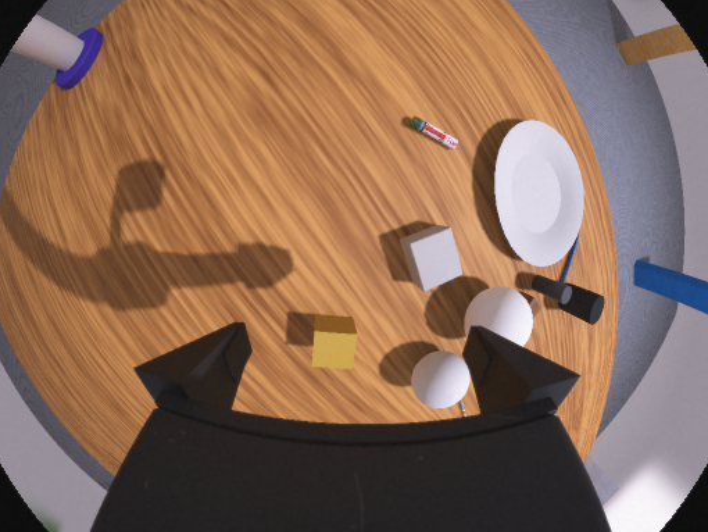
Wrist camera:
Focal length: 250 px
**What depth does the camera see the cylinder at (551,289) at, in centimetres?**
21 centimetres

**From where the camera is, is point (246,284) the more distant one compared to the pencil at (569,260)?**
nope

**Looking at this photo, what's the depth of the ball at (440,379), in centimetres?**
19 centimetres

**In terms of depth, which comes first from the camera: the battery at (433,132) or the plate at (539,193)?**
the battery

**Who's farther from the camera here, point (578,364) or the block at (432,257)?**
point (578,364)

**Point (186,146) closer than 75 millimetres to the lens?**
nope

